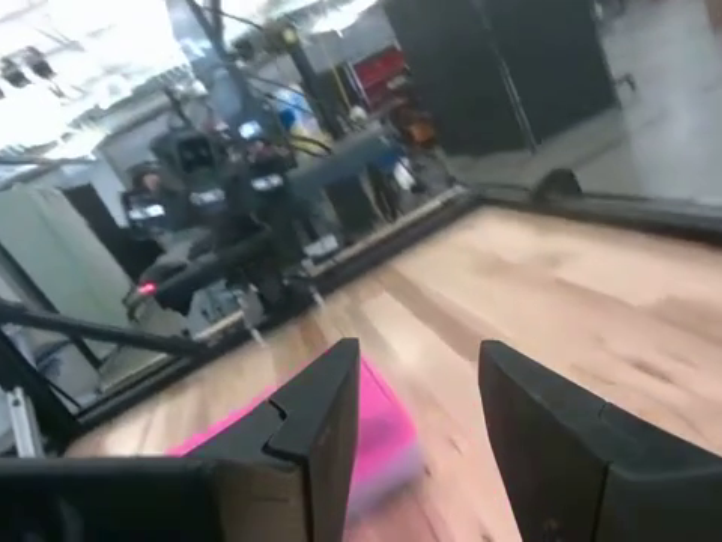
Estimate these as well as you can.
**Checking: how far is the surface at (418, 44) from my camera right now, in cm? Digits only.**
454.2

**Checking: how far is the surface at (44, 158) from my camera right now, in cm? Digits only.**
449.8

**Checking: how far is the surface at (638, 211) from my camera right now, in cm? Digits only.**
49.7

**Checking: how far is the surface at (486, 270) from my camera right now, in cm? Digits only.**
58.0

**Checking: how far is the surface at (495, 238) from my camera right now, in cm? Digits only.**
65.3

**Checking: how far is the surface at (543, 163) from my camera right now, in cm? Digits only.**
402.5

